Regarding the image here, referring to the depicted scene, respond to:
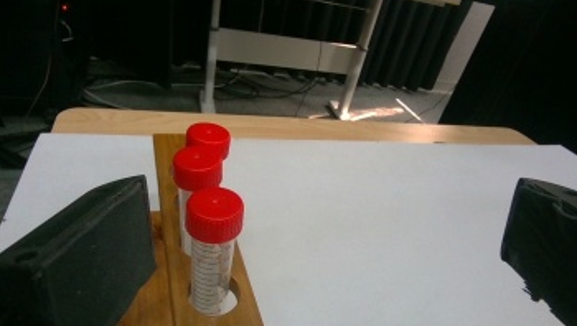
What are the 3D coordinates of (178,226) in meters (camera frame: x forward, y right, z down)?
(0.181, -0.056, 0.032)

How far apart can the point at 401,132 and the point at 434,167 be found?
13.2 cm

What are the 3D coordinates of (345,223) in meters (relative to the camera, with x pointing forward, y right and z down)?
(0.343, 0.055, 0.058)

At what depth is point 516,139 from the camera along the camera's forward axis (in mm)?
681

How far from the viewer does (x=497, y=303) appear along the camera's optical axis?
0.296 meters

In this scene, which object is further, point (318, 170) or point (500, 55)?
point (500, 55)

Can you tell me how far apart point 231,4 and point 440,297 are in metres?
1.873

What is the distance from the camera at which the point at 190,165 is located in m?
0.148

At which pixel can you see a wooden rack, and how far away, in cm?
[188, 310], 14.4 cm

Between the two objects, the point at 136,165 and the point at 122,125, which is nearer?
the point at 136,165

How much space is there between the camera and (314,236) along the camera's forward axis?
31.8 cm

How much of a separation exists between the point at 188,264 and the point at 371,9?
1792 mm

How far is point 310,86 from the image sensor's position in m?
2.317

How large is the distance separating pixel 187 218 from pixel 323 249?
0.200 m

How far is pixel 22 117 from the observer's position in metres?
1.346

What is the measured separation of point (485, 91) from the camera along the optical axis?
1487 mm

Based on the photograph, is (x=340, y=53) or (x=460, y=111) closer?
(x=460, y=111)

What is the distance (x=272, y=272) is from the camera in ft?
0.902
